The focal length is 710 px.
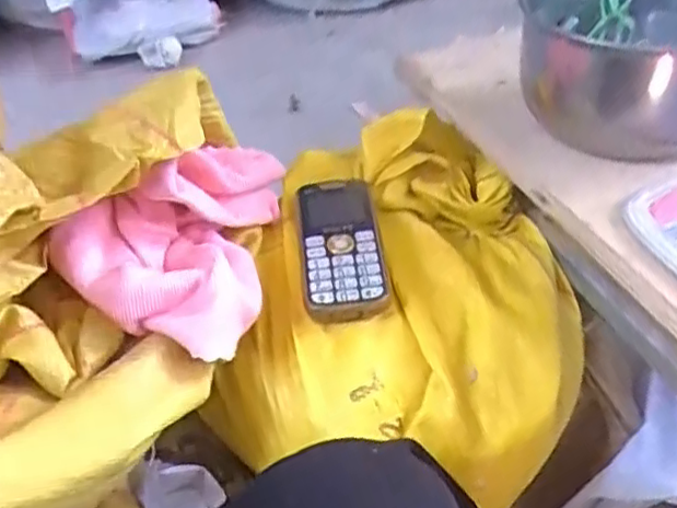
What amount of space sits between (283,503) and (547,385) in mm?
210

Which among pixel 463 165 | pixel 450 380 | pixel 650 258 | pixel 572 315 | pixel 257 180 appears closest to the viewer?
pixel 650 258

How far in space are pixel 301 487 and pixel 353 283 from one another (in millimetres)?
175

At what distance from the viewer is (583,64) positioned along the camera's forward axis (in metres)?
0.498

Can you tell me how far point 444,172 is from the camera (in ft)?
2.020

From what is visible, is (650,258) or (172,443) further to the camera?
(172,443)

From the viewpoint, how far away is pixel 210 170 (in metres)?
0.514

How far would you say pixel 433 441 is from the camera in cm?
44.8

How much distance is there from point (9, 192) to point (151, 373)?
132mm

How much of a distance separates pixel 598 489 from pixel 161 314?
1.122 feet

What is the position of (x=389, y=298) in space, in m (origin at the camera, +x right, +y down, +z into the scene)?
(0.035, 0.030, 0.489)

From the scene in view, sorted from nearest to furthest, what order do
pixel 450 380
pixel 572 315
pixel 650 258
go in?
pixel 650 258, pixel 450 380, pixel 572 315

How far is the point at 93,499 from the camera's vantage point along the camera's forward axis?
1.294 feet

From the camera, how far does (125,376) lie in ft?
1.393

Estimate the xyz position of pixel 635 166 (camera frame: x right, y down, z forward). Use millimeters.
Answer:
(206, -60, 493)

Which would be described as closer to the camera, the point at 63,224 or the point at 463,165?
the point at 63,224

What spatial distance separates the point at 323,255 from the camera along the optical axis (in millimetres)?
517

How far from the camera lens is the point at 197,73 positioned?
54.9 cm

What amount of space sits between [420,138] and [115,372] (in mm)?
314

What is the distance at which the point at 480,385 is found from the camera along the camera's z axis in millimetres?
474

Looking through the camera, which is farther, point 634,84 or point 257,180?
point 257,180

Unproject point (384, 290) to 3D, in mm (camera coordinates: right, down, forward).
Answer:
(31, 25, 488)

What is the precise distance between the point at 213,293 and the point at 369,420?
12.7cm
